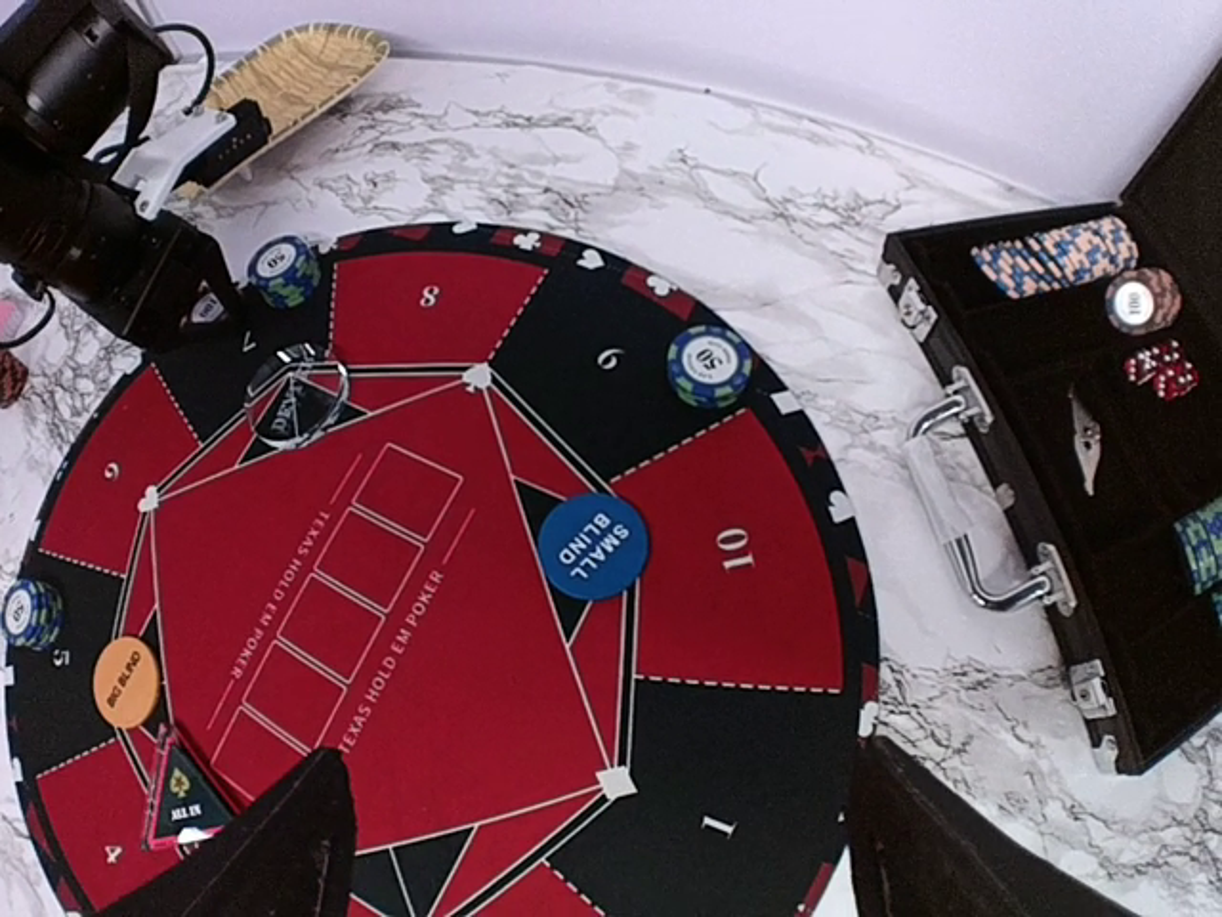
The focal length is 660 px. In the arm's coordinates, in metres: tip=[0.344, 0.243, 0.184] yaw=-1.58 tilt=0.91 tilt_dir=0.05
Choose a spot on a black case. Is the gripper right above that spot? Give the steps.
Black case: pixel (1138, 639)
Spot straight below the gripper: (628, 767)
Offset right in the picture ≈ 0.242 m
Offset up in the picture ≈ 0.025 m
Picture right, in the arm's axes = (cos(yaw), sin(yaw)) = (cos(-1.58), sin(-1.58)) = (-0.009, -1.000)
Picture up, in the arm's axes = (-sin(yaw), cos(yaw)) = (1.000, -0.009)
Move = offset right × picture right + offset up × picture up = 0.242 × (-0.009, -1.000) + 0.025 × (1.000, -0.009) = (0.023, -0.242) m
Goal = tip + move = (0.344, 0.243) + (0.023, -0.242) = (0.367, 0.001) m
Distance to move = √(0.023² + (-0.242)²) = 0.243 m
Lined up (within 0.02 m)? 0.243 ≥ 0.02, so no
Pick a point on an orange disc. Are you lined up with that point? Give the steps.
Orange disc: pixel (125, 673)
Spot straight below the gripper: (628, 767)
Offset right in the picture ≈ -0.257 m
Offset up in the picture ≈ 0.023 m
Picture right, in the arm's axes = (cos(yaw), sin(yaw)) = (cos(-1.58), sin(-1.58)) = (-0.009, -1.000)
Picture up, in the arm's axes = (-sin(yaw), cos(yaw)) = (1.000, -0.009)
Move = offset right × picture right + offset up × picture up = -0.257 × (-0.009, -1.000) + 0.023 × (1.000, -0.009) = (0.025, 0.257) m
Goal = tip + move = (0.344, 0.243) + (0.025, 0.257) = (0.369, 0.500) m
Distance to move = √(0.025² + 0.257²) = 0.258 m
Lined up (within 0.02 m)? 0.258 ≥ 0.02, so no
